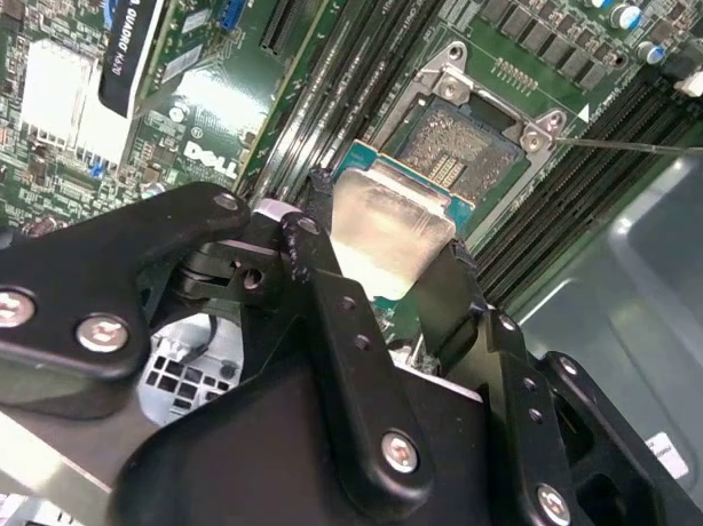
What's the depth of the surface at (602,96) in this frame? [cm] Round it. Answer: 20cm.
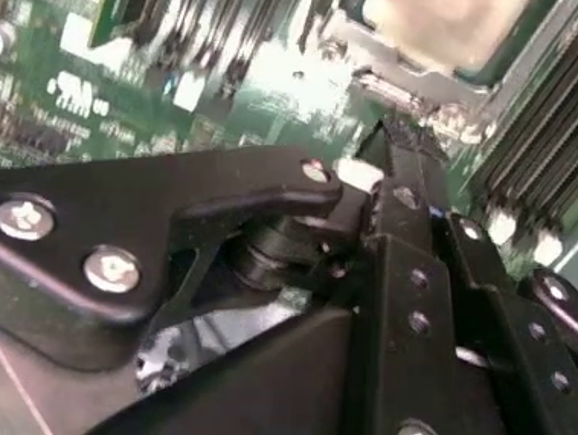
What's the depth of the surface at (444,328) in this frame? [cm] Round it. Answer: 8cm.
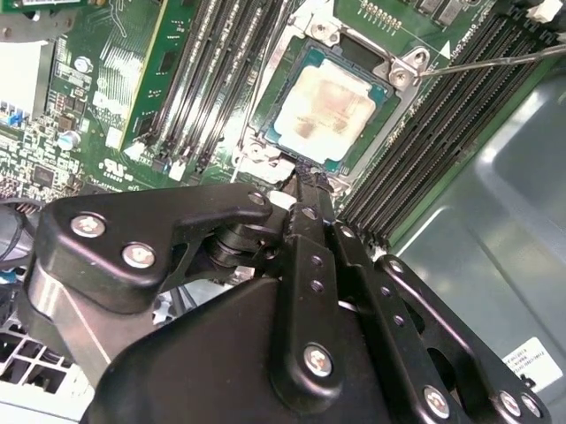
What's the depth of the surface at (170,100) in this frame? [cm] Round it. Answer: 18cm.
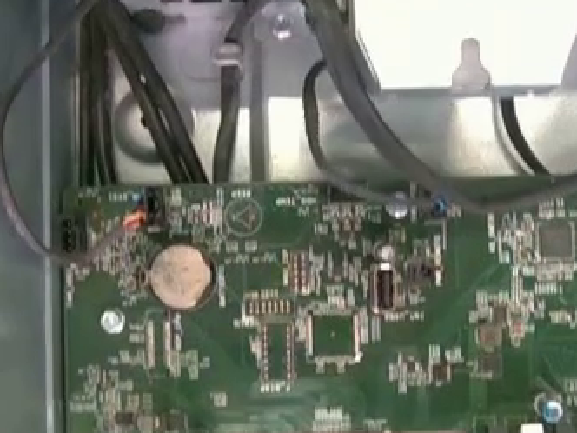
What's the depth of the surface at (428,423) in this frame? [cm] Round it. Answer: 22cm.
